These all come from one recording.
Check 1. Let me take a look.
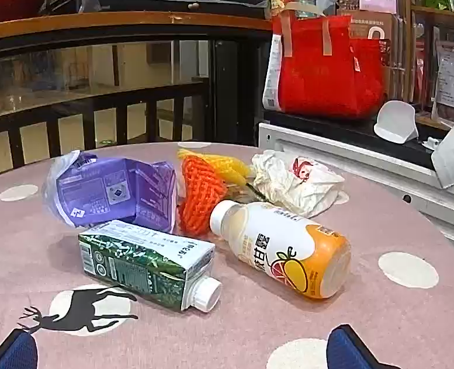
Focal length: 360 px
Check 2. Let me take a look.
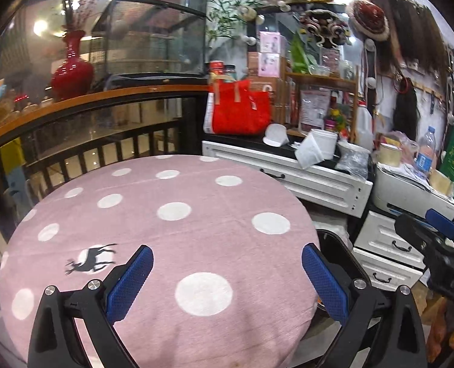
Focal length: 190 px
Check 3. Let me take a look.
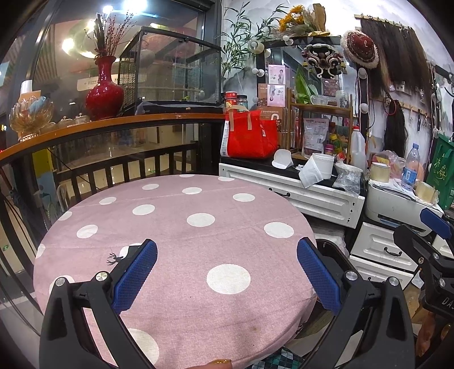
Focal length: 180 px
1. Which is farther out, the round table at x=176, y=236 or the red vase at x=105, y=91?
the red vase
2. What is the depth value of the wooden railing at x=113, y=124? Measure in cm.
roughly 50.3 centimeters
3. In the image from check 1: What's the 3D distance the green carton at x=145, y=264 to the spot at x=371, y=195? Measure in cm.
roughly 38.7 centimeters
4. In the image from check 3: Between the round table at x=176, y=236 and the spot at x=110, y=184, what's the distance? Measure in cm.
roughly 100.5 centimeters
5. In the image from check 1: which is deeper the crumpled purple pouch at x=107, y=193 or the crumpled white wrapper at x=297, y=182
the crumpled white wrapper
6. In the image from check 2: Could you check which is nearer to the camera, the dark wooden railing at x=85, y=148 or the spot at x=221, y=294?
the spot at x=221, y=294
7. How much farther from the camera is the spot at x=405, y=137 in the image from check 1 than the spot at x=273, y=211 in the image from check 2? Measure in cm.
33.6 centimeters
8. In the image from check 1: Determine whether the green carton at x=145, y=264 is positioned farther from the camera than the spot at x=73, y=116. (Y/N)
N
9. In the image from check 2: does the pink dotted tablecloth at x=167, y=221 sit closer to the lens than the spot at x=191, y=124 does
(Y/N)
Y
